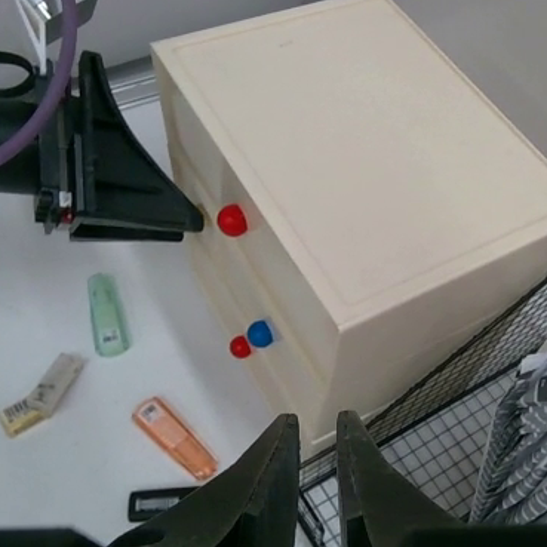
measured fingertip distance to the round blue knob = 25.7 cm
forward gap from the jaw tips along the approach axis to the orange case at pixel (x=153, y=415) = 18.5 cm
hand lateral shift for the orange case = Left 14.6 cm
